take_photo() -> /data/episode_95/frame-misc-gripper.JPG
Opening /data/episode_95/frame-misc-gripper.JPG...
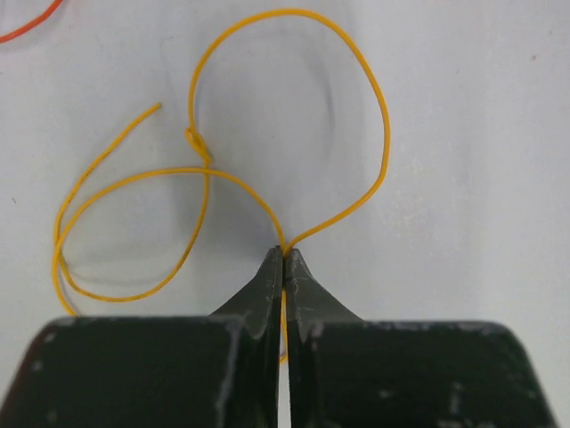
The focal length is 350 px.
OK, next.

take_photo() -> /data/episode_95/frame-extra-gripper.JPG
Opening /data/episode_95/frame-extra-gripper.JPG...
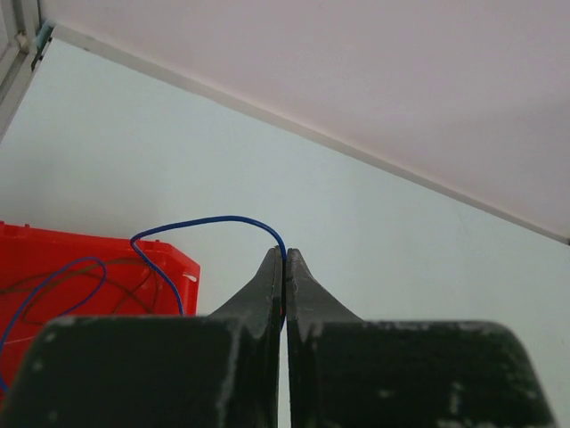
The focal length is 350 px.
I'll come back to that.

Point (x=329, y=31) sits 15.6 in from the camera.
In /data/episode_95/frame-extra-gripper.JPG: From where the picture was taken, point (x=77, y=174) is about 13.4 in away.
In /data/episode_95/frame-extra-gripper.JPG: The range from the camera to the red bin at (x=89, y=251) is 10.1 in.
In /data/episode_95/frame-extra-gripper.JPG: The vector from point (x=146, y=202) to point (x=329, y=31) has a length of 11.0 in.
